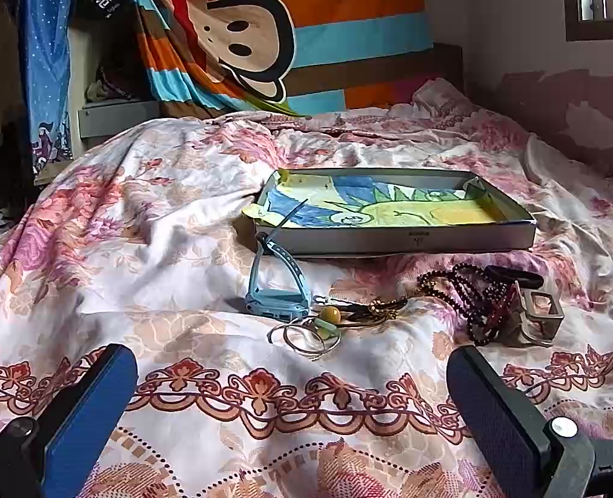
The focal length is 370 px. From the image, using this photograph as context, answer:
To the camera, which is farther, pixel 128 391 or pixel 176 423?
pixel 176 423

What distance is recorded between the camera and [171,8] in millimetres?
1350

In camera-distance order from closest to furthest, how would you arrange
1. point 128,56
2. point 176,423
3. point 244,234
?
point 176,423 < point 244,234 < point 128,56

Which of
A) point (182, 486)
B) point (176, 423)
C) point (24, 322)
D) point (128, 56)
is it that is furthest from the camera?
point (128, 56)

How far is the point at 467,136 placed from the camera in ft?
4.329

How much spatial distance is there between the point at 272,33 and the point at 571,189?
4.793 ft

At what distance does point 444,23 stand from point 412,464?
2203 mm

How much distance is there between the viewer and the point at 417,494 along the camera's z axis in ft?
0.485

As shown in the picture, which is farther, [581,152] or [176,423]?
[581,152]

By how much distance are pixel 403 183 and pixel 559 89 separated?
1.102 metres

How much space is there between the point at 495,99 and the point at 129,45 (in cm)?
176.1

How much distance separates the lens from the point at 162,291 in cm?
31.7

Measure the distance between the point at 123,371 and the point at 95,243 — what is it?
34.3 cm

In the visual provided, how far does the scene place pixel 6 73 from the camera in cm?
77.4

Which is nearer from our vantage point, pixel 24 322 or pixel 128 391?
pixel 128 391

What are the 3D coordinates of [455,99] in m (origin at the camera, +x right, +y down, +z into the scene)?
(0.708, -0.700, 1.565)

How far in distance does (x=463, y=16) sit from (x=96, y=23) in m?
1.939

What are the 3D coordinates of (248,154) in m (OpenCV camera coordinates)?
(-0.103, -0.169, 0.651)

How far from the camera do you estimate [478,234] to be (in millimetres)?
401

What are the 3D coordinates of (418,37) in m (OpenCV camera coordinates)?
(0.587, -1.084, 1.645)

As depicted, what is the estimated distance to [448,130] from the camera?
4.634 feet

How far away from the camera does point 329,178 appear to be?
63.2 cm

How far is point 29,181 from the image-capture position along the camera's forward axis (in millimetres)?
995
